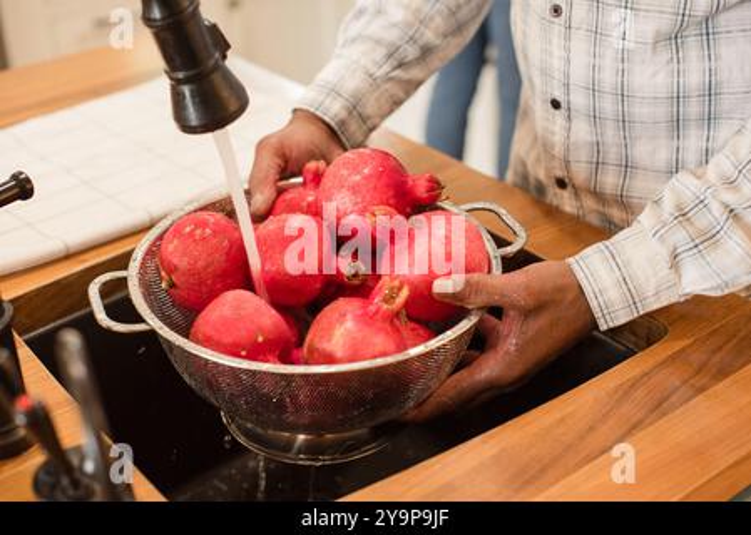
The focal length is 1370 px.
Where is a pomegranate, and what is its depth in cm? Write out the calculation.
Pixel: (375, 184)
Opposite edges: (321, 181), (442, 189)
Apparent span = √((442 − 321)² + (189 − 181)²) = 121 px
True span ≈ 11.0 cm
Distance from the camera = focal length × true span ÷ apparent span = 1370 × 11.0 ÷ 121 = 124.5 cm
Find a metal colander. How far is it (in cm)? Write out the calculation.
Pixel: (293, 383)
Opposite edges: (96, 316), (450, 370)
Apparent span = √((450 − 96)² + (370 − 316)²) = 358 px
True span ≈ 29.9 cm
Distance from the camera = focal length × true span ÷ apparent span = 1370 × 29.9 ÷ 358 = 114.4 cm
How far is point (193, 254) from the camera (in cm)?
120.2
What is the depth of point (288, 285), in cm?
119.2
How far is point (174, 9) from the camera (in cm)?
102.4
